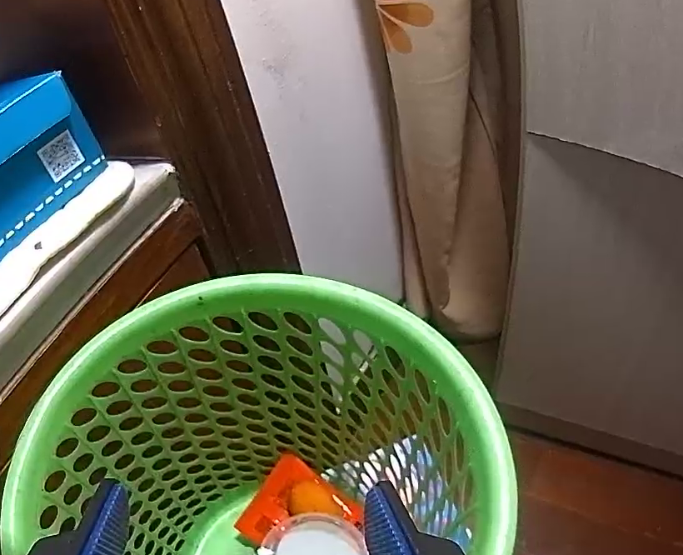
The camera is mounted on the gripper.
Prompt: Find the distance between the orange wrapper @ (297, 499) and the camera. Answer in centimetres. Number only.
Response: 38.7

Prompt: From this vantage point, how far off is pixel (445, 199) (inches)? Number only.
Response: 27.3

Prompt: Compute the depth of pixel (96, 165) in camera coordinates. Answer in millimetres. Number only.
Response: 337

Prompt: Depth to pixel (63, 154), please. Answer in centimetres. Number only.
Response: 31.3

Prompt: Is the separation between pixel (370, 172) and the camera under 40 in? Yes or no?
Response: yes

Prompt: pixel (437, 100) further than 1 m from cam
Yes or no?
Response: no

